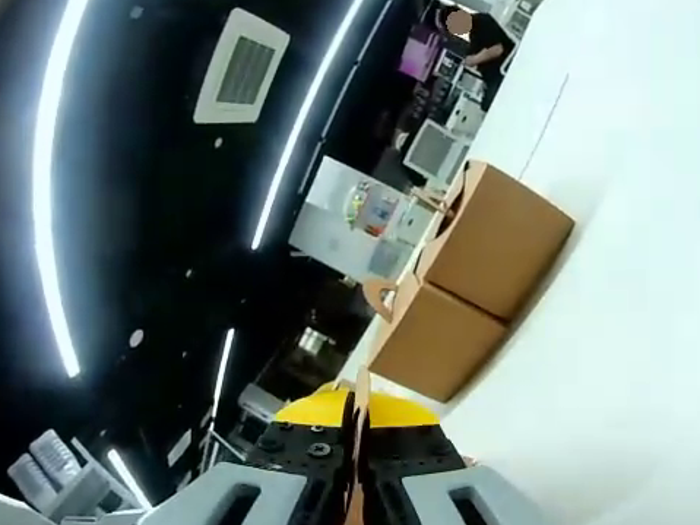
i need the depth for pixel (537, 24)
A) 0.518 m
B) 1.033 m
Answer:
A
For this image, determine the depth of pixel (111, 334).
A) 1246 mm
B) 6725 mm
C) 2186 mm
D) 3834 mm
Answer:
C
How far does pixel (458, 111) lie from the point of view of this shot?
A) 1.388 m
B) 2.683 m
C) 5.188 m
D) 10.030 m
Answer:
B
